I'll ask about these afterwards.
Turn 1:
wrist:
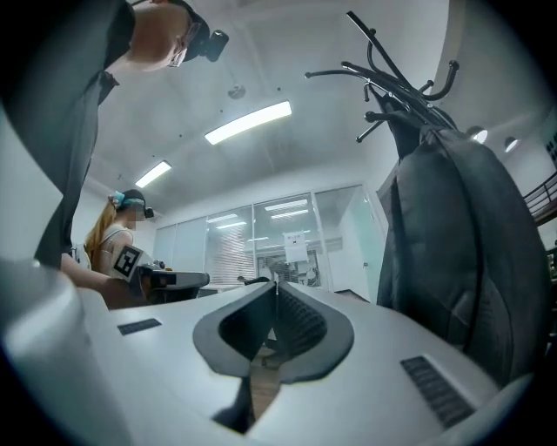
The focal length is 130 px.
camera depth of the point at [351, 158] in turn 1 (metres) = 2.32
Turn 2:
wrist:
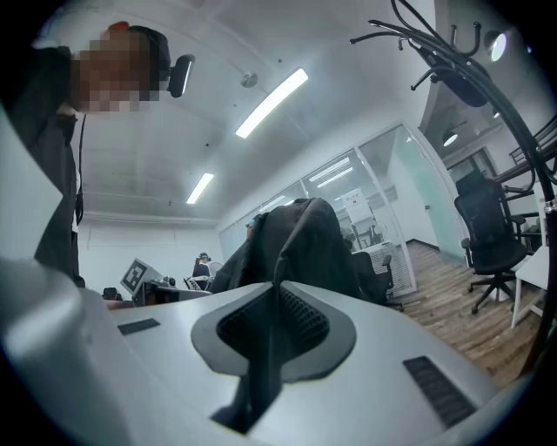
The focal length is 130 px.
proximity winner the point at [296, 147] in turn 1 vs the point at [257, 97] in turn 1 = point at [257, 97] in turn 1
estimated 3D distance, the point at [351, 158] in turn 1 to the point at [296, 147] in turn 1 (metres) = 1.13
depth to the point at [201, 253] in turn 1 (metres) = 2.40
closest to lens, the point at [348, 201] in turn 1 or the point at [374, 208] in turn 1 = point at [374, 208] in turn 1
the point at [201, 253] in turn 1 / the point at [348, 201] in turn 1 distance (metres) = 3.05
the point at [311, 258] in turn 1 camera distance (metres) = 1.91
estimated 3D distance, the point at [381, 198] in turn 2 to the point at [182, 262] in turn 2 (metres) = 4.78
